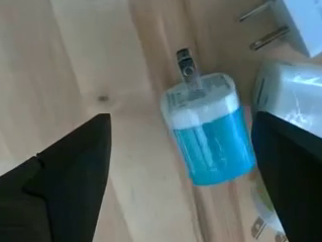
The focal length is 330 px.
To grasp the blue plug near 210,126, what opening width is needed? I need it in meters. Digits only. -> 0.027
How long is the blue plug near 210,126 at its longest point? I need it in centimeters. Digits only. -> 5.7
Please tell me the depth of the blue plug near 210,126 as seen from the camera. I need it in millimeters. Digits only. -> 120
